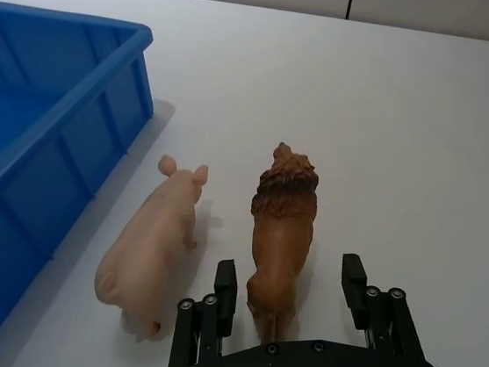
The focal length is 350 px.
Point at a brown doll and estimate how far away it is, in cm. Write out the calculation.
Pixel: (284, 203)
Edges: (252, 239), (308, 249)
Apparent size = √((308 - 252)² + (249 - 239)²) = 57 px
Actual size ≈ 2.6 cm
Depth = focal length · actual size / apparent size = 350 · 2.6 / 57 = 16.0 cm
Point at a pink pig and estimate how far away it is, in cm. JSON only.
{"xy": [132, 275], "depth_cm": 14.9}
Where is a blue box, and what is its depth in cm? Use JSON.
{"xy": [76, 101], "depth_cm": 19.1}
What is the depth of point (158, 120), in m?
0.296
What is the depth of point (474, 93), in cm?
36.6
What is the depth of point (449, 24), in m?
0.475
